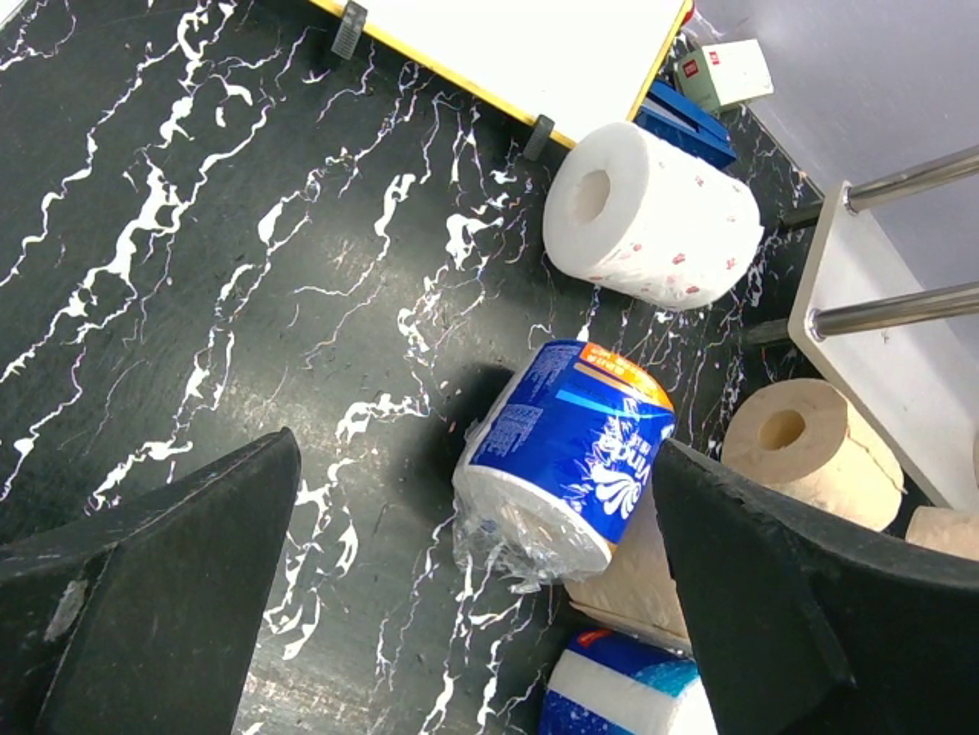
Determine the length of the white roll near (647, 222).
15.5 cm

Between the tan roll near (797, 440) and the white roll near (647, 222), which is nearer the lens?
The white roll

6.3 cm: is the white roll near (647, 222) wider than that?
Yes

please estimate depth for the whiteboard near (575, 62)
42.0 cm

